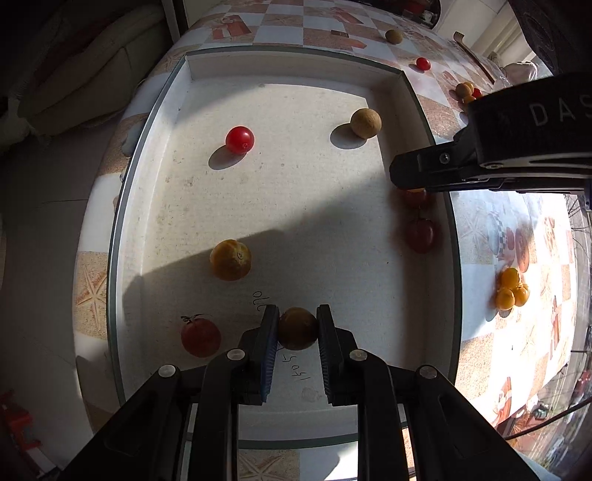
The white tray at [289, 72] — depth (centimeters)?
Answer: About 16.9 centimeters from the camera.
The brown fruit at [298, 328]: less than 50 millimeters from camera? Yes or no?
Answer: no
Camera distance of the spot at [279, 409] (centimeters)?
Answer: Maybe 12.3 centimeters.
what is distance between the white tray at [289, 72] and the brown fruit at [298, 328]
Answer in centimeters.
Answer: Best guess: 21.8 centimeters.
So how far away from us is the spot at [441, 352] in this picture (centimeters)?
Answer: The spot at [441, 352] sits about 12.2 centimeters away.
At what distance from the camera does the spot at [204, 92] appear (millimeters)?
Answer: 160 millimeters.
